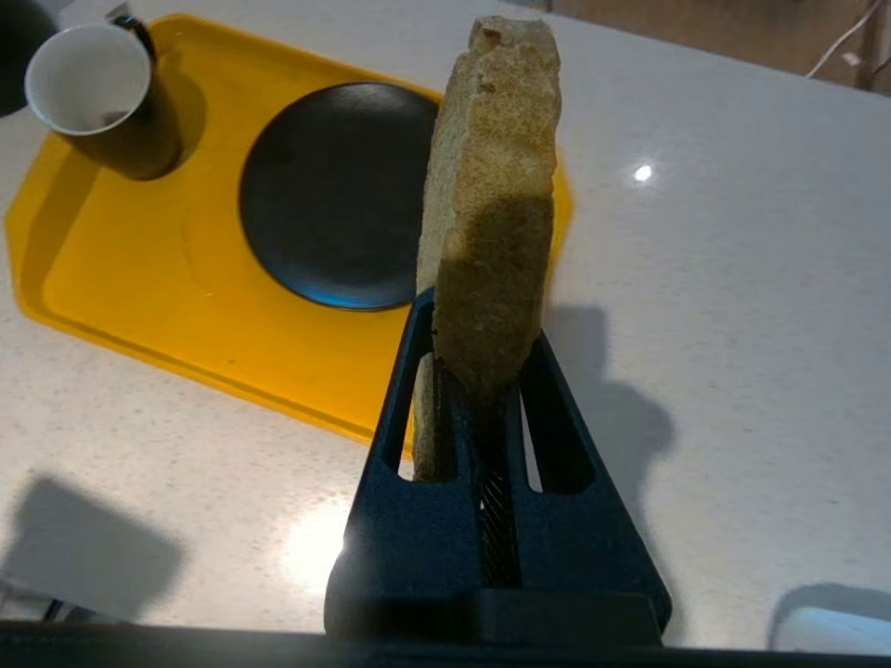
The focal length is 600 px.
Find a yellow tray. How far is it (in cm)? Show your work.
Position in the image: (137, 272)
Edge pixels: (173, 371), (282, 45)
Size in pixels = √((282 - 173)² + (371 - 45)²) = 344 px
True size ≈ 29.9 cm
Depth = focal length · true size / size in pixels = 600 · 29.9 / 344 = 52.2 cm
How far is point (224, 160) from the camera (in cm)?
51.6
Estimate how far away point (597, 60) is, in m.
0.539
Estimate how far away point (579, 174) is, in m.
0.517
